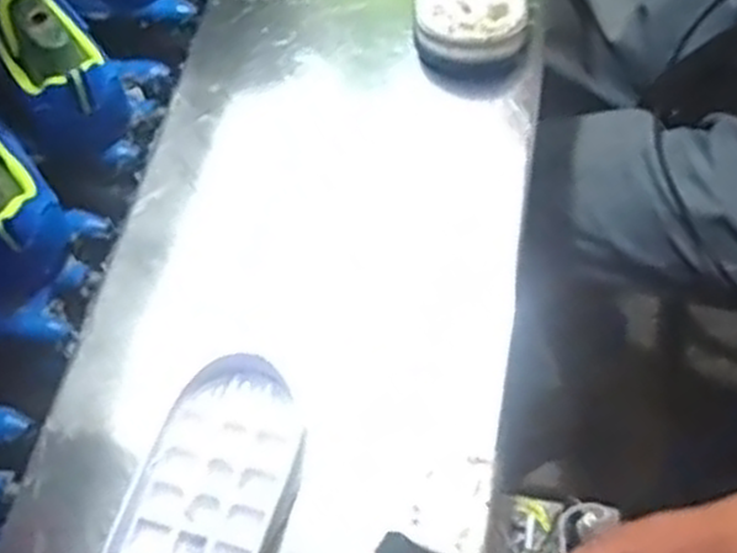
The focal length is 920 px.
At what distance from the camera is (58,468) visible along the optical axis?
0.488 meters

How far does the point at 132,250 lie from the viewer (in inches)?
21.71

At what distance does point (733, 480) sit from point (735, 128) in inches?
20.03

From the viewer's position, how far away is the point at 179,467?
1.536 feet

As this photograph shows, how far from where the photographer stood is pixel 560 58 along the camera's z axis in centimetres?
88.5

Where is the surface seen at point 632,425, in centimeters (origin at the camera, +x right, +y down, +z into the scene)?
(30.1, 16.9, 106.7)

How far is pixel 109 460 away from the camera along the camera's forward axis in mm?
497

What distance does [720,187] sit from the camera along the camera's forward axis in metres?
0.686

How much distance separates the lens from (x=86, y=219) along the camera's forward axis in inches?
23.70

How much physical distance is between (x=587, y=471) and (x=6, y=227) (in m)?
0.781

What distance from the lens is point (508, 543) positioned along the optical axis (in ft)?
1.658

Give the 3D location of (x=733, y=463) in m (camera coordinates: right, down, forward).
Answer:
(0.408, 0.208, 1.051)

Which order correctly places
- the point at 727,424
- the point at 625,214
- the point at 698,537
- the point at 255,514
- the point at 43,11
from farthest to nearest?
1. the point at 727,424
2. the point at 625,214
3. the point at 43,11
4. the point at 255,514
5. the point at 698,537

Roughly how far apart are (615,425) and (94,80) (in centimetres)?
73.2

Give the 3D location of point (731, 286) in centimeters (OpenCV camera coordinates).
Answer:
(28.1, 0.7, 72.2)

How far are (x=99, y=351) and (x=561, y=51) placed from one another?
1.836ft

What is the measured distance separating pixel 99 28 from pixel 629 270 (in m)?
0.464

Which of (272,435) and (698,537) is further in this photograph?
(272,435)

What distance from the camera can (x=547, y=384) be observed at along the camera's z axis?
3.551 feet

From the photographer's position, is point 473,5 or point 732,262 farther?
point 732,262

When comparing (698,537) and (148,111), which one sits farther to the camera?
(148,111)

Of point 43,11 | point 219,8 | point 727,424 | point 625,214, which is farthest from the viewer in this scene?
point 727,424

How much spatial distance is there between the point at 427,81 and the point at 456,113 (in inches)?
1.16
